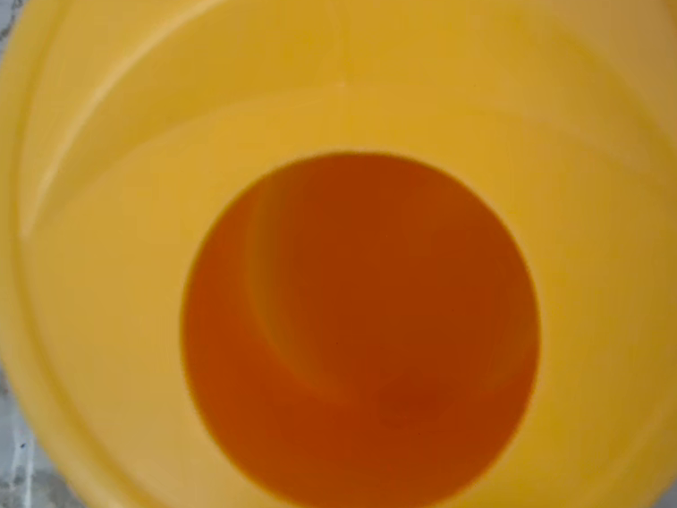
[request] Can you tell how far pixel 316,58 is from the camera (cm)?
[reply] 5.9 centimetres
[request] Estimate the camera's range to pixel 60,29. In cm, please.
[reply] 6.5 centimetres
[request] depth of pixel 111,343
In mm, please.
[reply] 64 millimetres
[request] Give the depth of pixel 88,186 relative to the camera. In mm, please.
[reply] 63 millimetres
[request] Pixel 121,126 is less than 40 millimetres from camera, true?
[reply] no
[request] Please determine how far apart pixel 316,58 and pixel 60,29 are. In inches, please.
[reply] 1.1 inches
